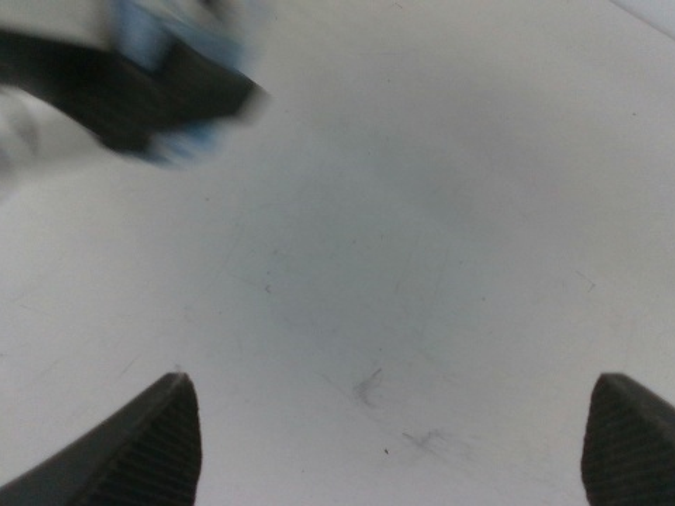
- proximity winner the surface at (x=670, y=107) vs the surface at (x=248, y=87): surface at (x=248, y=87)
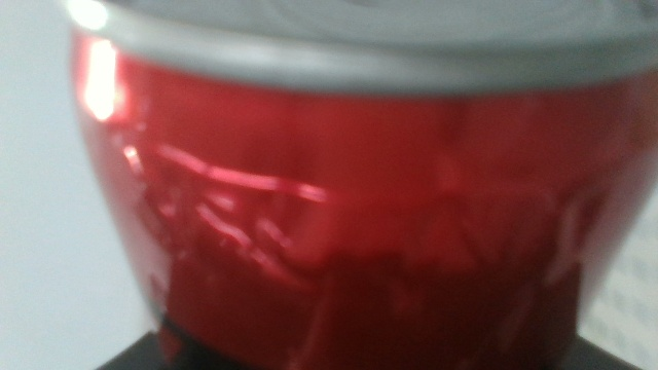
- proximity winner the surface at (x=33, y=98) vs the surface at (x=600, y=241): surface at (x=600, y=241)
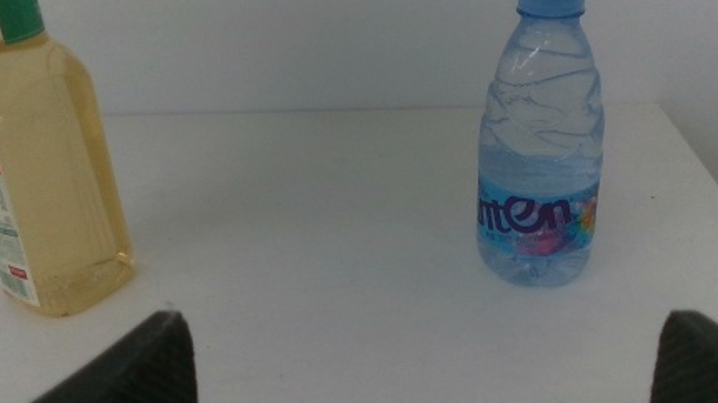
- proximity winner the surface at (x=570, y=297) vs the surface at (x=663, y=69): surface at (x=570, y=297)
